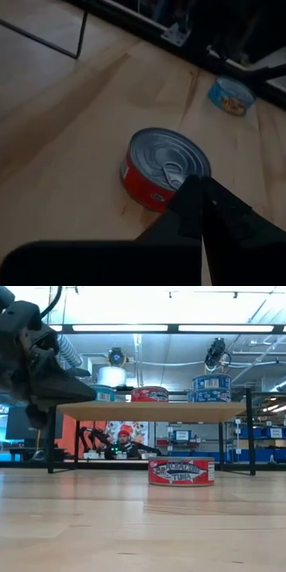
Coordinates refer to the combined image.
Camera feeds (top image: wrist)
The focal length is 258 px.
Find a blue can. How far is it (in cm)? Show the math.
Pixel: (231, 95)
Opposite edges: (211, 86), (251, 106)
Size in pixels = √((251 − 211)² + (106 − 86)²) = 45 px
Physical size ≈ 8.0 cm
Depth = focal length × physical size ÷ size in pixels = 258 × 8.0 ÷ 45 = 45.9 cm
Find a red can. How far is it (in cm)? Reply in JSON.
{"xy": [162, 166], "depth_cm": 23.5}
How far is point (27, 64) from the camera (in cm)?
32.2
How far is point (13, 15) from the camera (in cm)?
40.5
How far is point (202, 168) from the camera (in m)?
0.254
